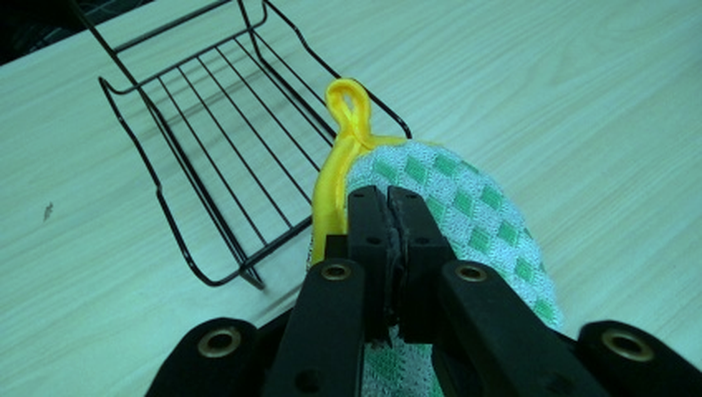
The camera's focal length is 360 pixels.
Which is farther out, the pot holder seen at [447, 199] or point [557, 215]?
point [557, 215]

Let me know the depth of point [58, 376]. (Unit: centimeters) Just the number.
22

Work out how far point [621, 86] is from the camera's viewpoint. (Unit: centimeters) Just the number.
28

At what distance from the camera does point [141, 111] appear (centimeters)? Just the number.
32

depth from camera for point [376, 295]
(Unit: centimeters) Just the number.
8

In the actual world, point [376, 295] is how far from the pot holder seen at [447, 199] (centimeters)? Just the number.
7

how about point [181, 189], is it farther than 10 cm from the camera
Yes

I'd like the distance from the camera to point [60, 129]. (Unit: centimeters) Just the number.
32

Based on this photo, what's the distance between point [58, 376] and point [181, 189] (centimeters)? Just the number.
14

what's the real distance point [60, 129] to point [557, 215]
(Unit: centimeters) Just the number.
41

